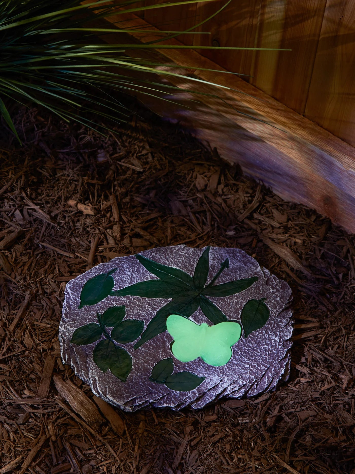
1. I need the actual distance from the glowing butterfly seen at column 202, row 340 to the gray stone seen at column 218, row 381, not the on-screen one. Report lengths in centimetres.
5.8
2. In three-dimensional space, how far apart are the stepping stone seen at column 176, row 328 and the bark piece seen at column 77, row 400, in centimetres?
15.3
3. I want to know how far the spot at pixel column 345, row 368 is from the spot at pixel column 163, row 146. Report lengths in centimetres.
46.3
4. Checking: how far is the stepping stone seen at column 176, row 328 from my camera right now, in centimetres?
84.1
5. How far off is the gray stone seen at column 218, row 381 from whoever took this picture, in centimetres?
79.9
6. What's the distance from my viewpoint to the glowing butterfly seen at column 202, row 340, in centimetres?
82.9
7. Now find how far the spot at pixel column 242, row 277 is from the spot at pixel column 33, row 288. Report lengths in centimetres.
29.2
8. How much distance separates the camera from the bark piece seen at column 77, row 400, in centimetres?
79.8
